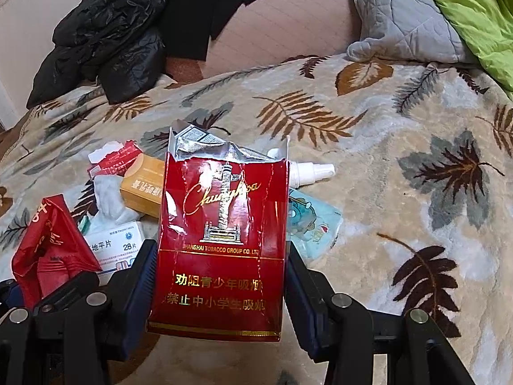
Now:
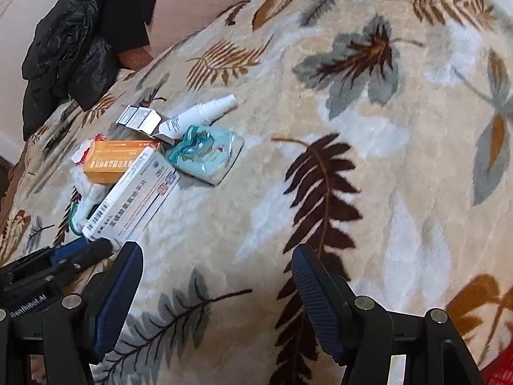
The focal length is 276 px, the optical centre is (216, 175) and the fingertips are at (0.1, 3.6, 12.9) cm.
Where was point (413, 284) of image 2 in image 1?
out of view
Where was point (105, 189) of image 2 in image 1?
[136, 218]
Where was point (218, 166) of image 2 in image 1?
[323, 249]
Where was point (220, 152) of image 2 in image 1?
[325, 233]
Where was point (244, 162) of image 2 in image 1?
[344, 251]
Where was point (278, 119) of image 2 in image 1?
[383, 213]
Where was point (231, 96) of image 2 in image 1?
[330, 166]
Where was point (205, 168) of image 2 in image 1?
[307, 248]
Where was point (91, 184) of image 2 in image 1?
[123, 207]
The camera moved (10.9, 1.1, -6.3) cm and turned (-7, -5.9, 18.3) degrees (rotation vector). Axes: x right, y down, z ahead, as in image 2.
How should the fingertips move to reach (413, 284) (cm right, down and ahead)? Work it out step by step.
Match in image 1: out of view, so can't triangulate
Depth ≈ 12.0 cm
Right of the camera ≈ 11.4 cm
Down from the camera ≈ 6.3 cm
Offset = (right, down, depth) - fingertips = (11.4, 6.3, 12.0) - (0.1, 3.6, 12.9) = (11.3, 2.7, -0.9) cm
Between the fingers? no
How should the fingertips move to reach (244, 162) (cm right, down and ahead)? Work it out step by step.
Match in image 1: (344, 251)
Lens distortion: too large to triangulate
Depth ≈ 25.4 cm
Right of the camera = (x - centre x) * depth / focal length = (244 - 216) * 25.4 / 276 = 2.6 cm
Down from the camera = (y - centre y) * depth / focal length = (162 - 175) * 25.4 / 276 = -1.2 cm
Offset = (right, down, depth) - fingertips = (2.6, -1.2, 25.4) - (0.1, 3.6, 12.9) = (2.5, -4.8, 12.5) cm
Between the fingers? no
